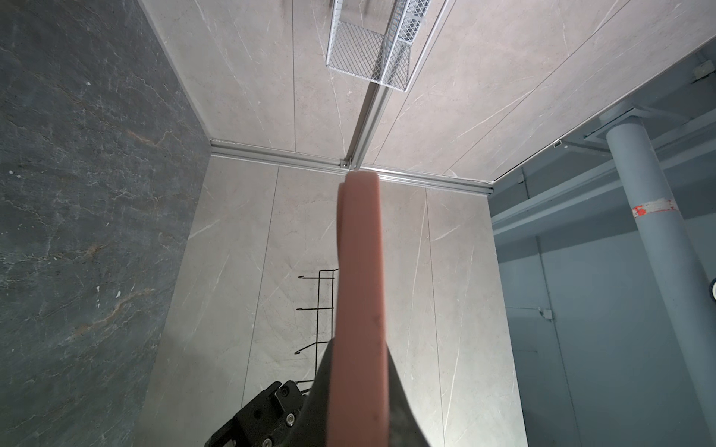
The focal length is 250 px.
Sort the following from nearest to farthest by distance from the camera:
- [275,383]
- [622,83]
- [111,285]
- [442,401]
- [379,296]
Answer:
[379,296] → [275,383] → [111,285] → [622,83] → [442,401]

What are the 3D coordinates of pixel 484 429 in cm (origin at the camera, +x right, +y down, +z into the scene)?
(33.8, 54.4, 66.9)

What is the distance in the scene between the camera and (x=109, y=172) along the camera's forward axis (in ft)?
1.16

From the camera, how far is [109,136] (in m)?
0.35

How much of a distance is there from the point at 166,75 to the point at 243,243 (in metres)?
0.40

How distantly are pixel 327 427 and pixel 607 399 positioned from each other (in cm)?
326.9

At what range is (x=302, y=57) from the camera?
19.34 inches

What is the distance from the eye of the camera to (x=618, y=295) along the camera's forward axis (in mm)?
2125

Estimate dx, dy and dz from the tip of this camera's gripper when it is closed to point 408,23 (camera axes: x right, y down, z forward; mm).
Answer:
(81, -329, 302)

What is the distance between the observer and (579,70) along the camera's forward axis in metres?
0.49

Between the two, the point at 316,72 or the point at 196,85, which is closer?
the point at 316,72

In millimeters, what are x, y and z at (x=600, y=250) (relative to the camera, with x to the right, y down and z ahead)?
(2230, 337, 2300)

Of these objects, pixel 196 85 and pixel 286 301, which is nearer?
pixel 196 85

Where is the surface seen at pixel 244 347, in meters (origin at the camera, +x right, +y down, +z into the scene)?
(-0.279, 0.313, 0.619)

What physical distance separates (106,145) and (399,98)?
523mm

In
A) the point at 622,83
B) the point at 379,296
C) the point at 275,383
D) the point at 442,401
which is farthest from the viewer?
the point at 442,401

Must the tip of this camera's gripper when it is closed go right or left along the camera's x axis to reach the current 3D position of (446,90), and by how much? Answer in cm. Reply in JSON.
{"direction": "right", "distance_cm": 19.6}

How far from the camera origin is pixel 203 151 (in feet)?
2.13

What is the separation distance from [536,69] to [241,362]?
88.4 centimetres

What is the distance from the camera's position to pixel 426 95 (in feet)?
1.84

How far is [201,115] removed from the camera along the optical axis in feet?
2.11

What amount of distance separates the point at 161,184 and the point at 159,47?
0.742ft

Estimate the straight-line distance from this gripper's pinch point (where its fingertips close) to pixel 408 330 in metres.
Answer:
0.69

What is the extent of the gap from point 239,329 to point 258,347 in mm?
66

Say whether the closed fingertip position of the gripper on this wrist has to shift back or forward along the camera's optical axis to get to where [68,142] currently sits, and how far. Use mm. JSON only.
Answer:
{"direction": "forward", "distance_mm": 197}

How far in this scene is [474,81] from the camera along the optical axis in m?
0.53

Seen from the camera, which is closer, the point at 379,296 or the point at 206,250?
the point at 379,296
